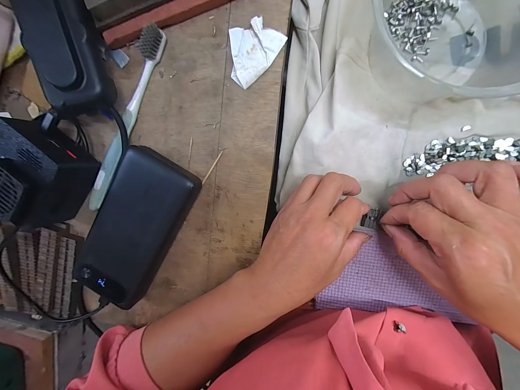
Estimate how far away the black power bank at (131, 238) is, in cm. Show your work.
Edge pixels: (170, 159), (98, 293)
True size across the view ≈ 14.5 cm
Size in the image = √((170 − 98)² + (293 − 159)²) = 152 px
Focal length ≈ 220 px
Distance from the camera = focal length × true size / size in the image = 220 × 14.5 / 152 = 21.0 cm
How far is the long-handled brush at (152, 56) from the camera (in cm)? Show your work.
Edge pixels: (157, 26), (95, 211)
True size across the view ≈ 18.0 cm
Size in the image = √((157 − 95)² + (211 − 26)²) = 195 px
Distance from the camera = focal length × true size / size in the image = 220 × 18.0 / 195 = 20.3 cm
